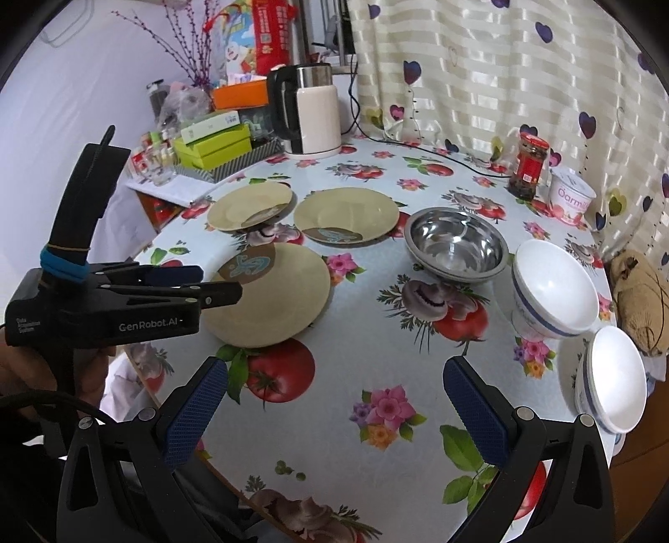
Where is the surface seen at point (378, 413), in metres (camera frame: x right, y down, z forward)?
(0.036, 0.105, 0.188)

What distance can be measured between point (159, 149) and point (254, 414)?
0.793m

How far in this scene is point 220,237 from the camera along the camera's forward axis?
1.215 ft

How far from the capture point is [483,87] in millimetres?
382

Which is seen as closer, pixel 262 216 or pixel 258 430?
pixel 258 430

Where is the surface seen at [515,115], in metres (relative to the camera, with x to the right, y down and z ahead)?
(0.404, -0.375, 0.370)

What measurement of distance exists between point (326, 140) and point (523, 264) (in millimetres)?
498

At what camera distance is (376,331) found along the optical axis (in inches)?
9.51

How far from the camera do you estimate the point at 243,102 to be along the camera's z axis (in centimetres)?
56.5

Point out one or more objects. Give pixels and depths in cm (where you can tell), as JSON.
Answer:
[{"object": "kettle", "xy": [314, 113], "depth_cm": 47.2}, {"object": "red-lidded jar", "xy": [529, 167], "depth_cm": 34.9}, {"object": "steel bowl", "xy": [456, 244], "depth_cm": 30.3}, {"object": "white tub", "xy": [571, 201]}]

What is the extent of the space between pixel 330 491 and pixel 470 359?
0.167 meters

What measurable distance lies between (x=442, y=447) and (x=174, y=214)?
1160 mm

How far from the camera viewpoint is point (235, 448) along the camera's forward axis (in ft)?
0.564

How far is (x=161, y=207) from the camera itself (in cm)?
87.7

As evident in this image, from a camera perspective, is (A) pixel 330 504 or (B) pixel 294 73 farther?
(B) pixel 294 73

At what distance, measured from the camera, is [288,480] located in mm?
154

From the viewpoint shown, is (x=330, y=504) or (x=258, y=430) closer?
(x=330, y=504)

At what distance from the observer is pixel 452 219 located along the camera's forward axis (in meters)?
0.299
